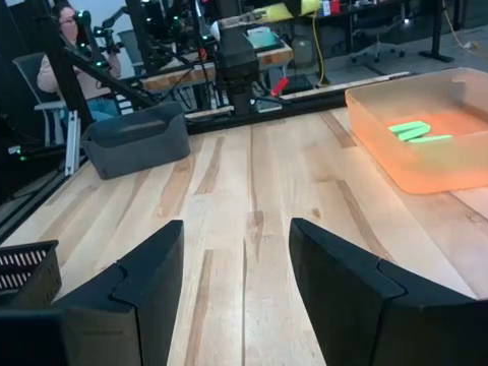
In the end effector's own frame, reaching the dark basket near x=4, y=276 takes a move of 0.244 m left, 0.170 m down and 0.212 m forward.
